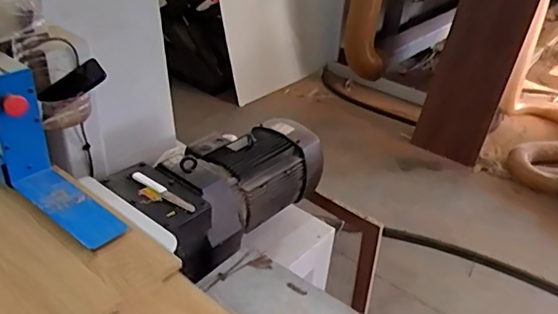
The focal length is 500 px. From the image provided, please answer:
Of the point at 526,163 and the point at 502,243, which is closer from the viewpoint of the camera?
the point at 502,243

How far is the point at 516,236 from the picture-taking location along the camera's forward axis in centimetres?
236.8

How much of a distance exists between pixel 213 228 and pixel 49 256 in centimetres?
35.8

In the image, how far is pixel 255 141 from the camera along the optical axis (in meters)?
1.29

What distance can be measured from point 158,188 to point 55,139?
0.24 meters

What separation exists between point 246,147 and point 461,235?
4.860ft

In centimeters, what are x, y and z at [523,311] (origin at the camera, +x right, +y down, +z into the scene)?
(98.4, 62.2, 202.4)

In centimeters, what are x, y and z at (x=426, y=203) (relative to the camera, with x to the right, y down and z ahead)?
(72.5, 22.8, 247.3)

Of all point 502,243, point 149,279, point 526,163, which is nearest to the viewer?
point 149,279

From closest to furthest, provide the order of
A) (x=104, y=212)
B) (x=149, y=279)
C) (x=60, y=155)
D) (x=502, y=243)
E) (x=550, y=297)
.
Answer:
1. (x=149, y=279)
2. (x=104, y=212)
3. (x=60, y=155)
4. (x=550, y=297)
5. (x=502, y=243)

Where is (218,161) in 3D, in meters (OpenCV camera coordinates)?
(-0.154, 0.010, 1.268)

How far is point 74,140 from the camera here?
1.16 metres

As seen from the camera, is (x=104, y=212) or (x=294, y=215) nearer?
(x=104, y=212)

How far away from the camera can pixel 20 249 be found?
0.86 meters

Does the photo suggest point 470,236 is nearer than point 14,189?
No

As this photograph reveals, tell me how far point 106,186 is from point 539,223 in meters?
2.14

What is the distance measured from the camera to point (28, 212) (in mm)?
938

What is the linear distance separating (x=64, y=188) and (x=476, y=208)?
2081 mm

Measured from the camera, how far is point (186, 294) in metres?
0.82

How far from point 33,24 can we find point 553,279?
7.308 feet

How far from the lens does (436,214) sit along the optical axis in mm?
2438

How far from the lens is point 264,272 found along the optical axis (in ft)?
3.34

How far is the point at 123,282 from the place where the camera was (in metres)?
0.81
